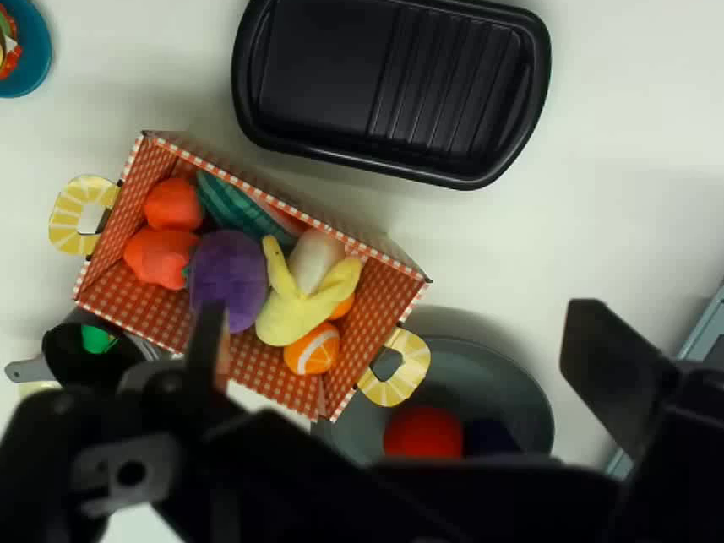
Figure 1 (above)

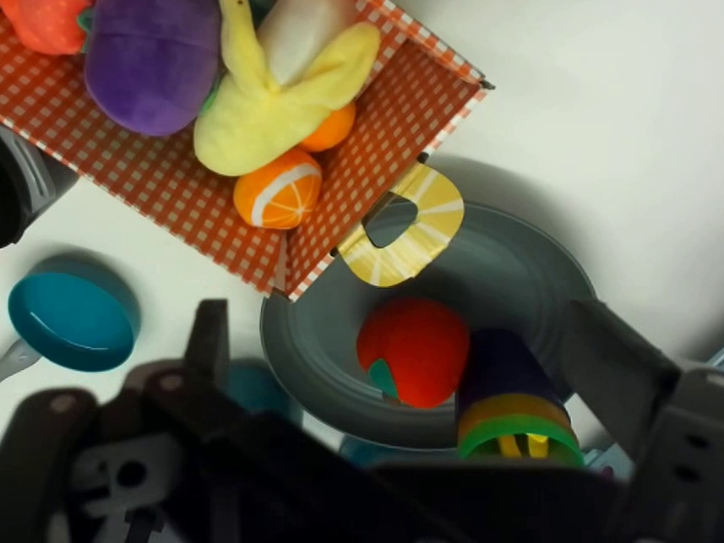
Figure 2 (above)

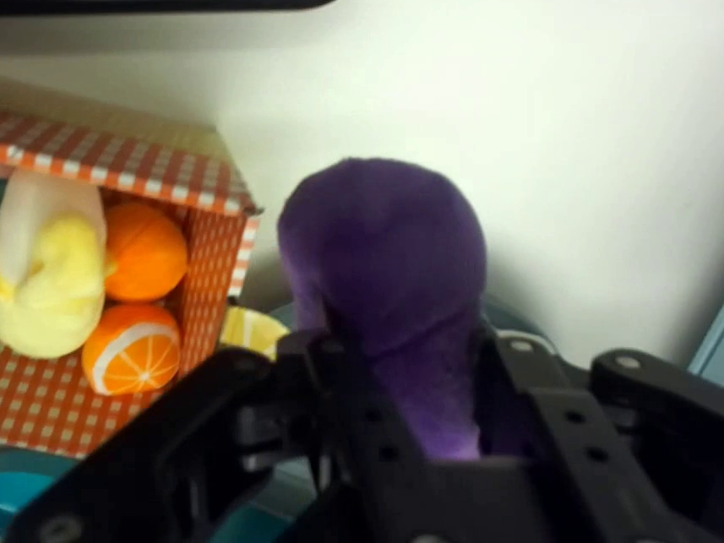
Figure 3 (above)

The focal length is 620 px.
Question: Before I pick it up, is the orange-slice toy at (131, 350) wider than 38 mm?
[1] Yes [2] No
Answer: [1] Yes

